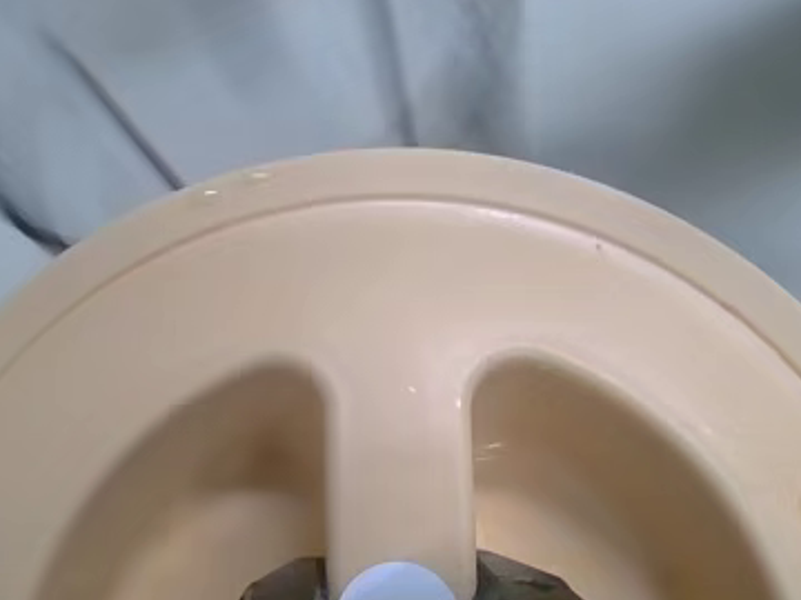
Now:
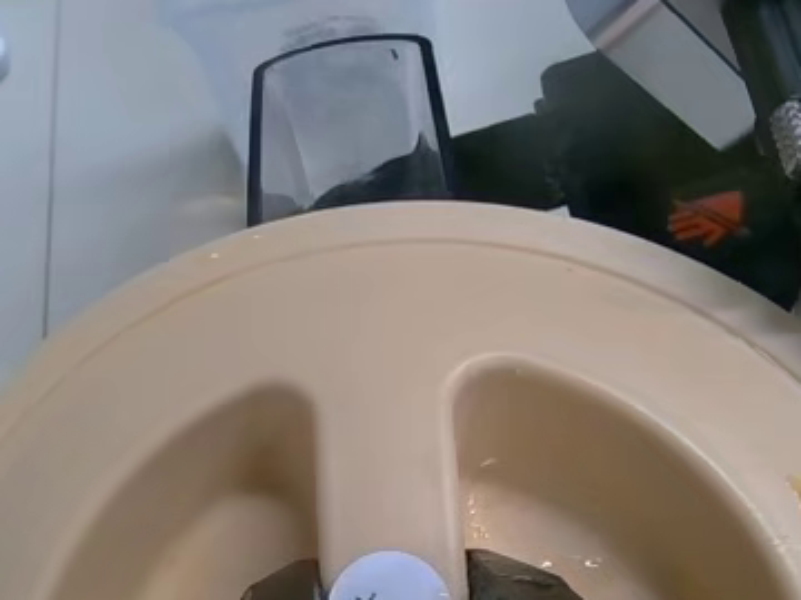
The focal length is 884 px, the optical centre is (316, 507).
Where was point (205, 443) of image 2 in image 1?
moved
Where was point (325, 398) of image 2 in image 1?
moved
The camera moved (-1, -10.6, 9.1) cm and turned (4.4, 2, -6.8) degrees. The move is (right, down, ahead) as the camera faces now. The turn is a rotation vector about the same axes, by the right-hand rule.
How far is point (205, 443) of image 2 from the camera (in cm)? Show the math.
In image 1: it moved, so can't triangulate
Depth by eye: about 11.4 cm
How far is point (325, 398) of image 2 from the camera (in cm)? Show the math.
In image 1: it moved, so can't triangulate
Depth by eye: about 10.8 cm
